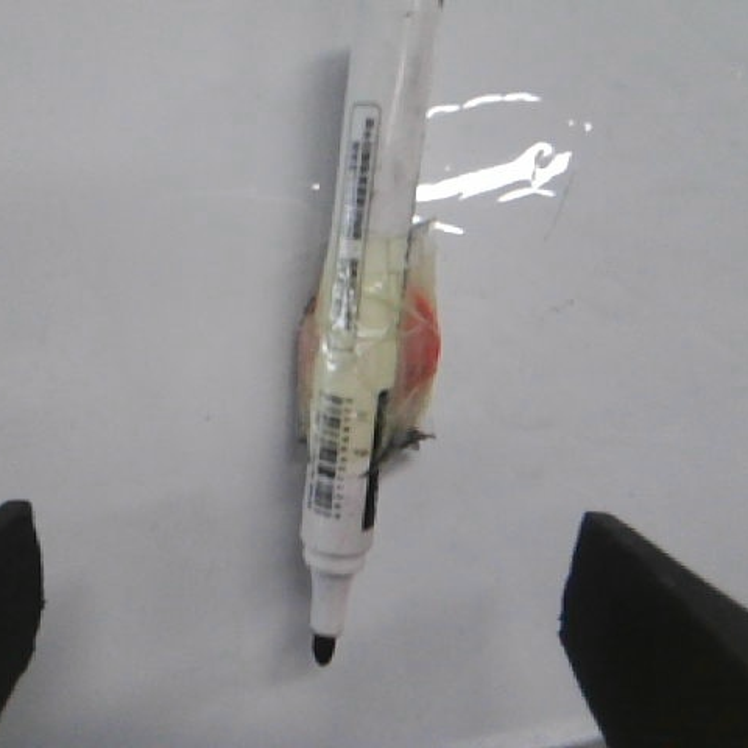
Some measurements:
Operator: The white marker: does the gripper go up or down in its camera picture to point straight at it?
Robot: up
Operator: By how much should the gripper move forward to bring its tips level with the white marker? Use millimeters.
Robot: about 38 mm
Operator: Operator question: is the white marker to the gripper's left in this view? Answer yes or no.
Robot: no
